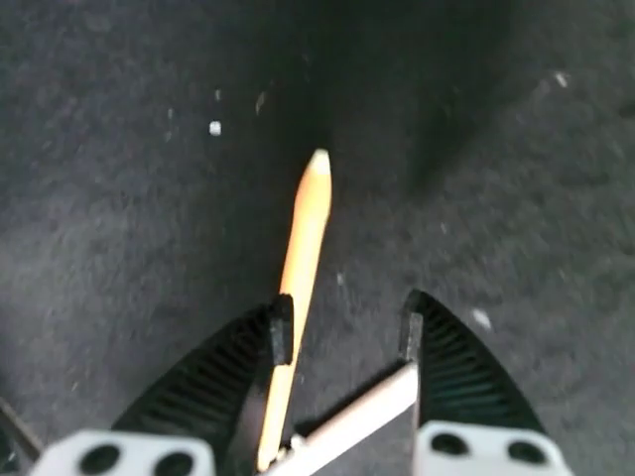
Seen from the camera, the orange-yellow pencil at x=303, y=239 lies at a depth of 160 mm.
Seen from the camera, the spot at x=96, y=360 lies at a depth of 189 mm.
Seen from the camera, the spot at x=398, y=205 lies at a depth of 159 mm.
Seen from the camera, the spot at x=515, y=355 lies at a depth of 184 mm.
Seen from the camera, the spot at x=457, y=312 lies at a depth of 176 mm.
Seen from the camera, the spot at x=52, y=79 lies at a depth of 144 mm.
